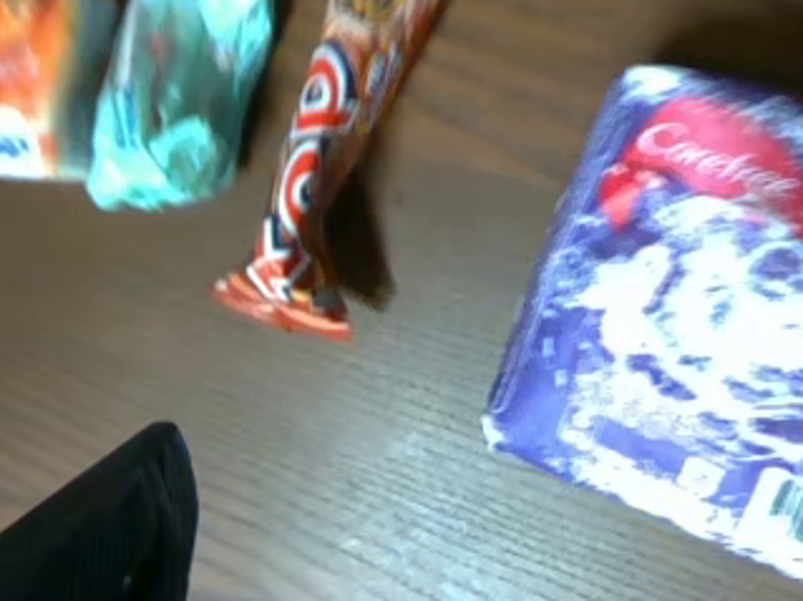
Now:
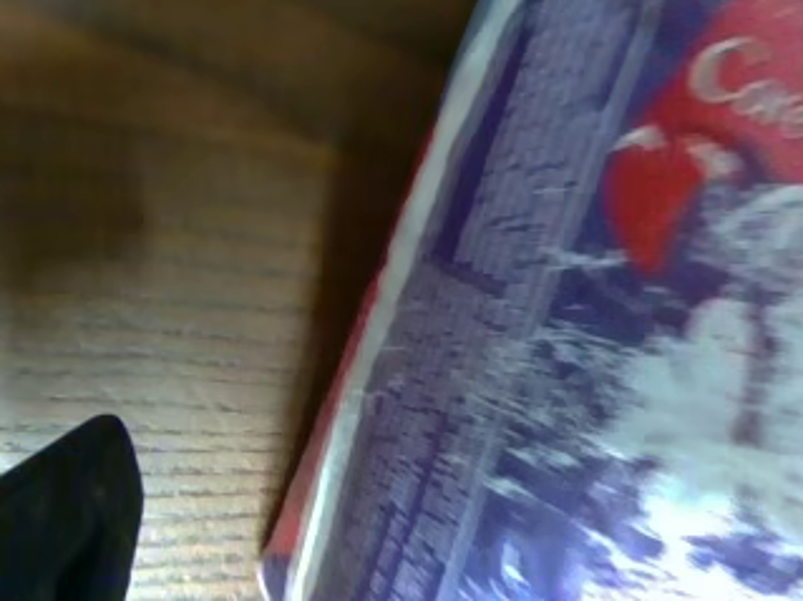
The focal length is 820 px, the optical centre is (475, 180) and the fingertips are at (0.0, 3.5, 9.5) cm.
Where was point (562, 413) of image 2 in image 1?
[569, 284]
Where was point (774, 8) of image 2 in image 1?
[692, 109]
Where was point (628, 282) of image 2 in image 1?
[606, 232]
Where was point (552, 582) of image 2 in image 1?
[566, 361]
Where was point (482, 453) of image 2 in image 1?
[542, 298]
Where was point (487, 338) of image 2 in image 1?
[552, 251]
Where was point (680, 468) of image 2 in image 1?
[616, 318]
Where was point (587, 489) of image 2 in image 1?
[581, 321]
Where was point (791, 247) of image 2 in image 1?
[693, 225]
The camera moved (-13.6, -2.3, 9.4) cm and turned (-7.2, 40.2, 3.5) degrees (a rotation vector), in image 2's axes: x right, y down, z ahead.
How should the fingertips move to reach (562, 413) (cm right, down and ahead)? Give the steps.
Same point in image 1: (569, 284)
Lens distortion: small
Without the rotation = (569, 284) rotated by (7.2, -40.2, -3.5) degrees = (-65, 199)
Shift in x = -65 - 562 = -627 px
Pixels from centre = -65 - 475 = -540 px
Depth = (focal length × move right - pixels from centre × move ahead) / shift = (820 × (-13.6) - (-540) × 9.4) / (-627) = (-11152 - (-5076)) / (-627) = -6076 / (-627) = 9.7 cm
Right of the camera = (x - centre x) × depth / focal length = (562 - 475) × 9.7 / 820 = 1.0 cm
Down from the camera = (y - centre y) × depth / focal length = (413 - 180) × 9.7 / 820 = 2.8 cm
From the fingertips = (right, down, depth) - fingertips = (1.0, 2.8, 9.7) - (0.0, 3.5, 9.5) = (1.0, -0.7, 0.2) cm
Between the fingers? maybe
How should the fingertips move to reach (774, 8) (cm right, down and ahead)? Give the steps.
Same point in image 1: (692, 109)
Lens distortion: small
Without the rotation = (692, 109) rotated by (7.2, -40.2, -3.5) degrees = (75, -5)
Shift in x = 75 - 774 = -699 px
Pixels from centre = 75 - 475 = -400 px
Depth = (focal length × move right - pixels from centre × move ahead) / shift = (820 × (-13.6) - (-400) × 9.4) / (-699) = (-11152 - (-3760)) / (-699) = -7392 / (-699) = 10.6 cm
Right of the camera = (x - centre x) × depth / focal length = (774 - 475) × 10.6 / 820 = 3.9 cm
Down from the camera = (y - centre y) × depth / focal length = (8 - 180) × 10.6 / 820 = -2.2 cm
From the fingertips = (right, down, depth) - fingertips = (3.9, -2.2, 10.6) - (0.0, 3.5, 9.5) = (3.9, -5.7, 1.1) cm
Between the fingers? no
